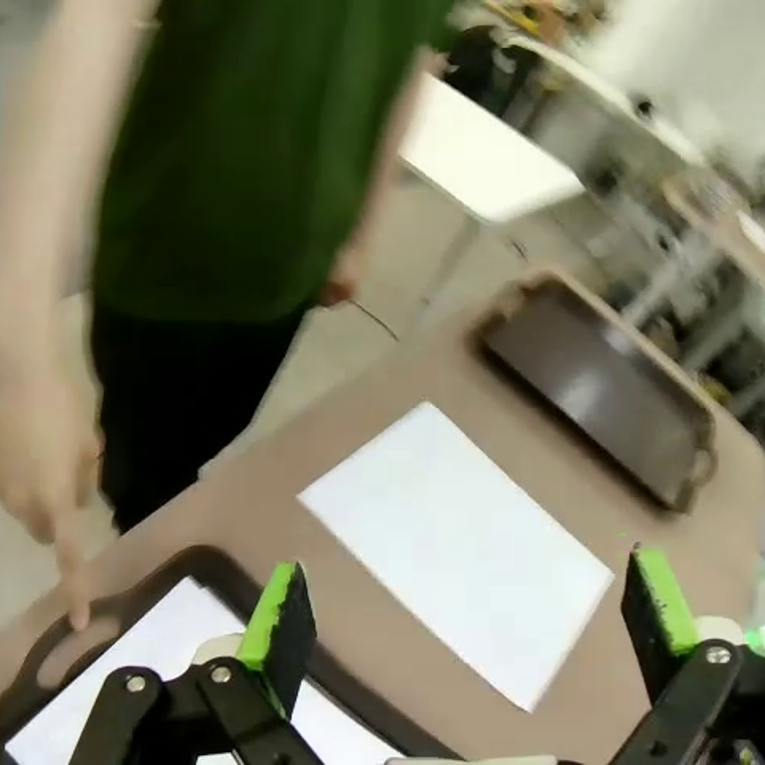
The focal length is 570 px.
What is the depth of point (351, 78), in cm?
45.4
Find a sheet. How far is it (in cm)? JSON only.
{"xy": [418, 502], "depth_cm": 57.2}
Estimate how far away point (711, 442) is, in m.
0.852
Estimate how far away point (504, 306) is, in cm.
82.3
